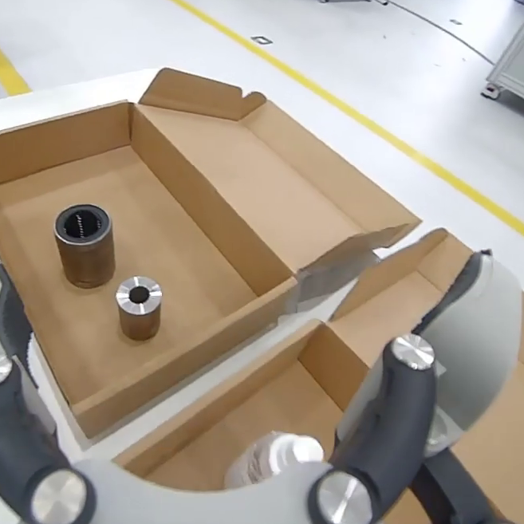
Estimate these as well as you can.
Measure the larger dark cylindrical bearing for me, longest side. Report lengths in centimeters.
approximately 8.1cm
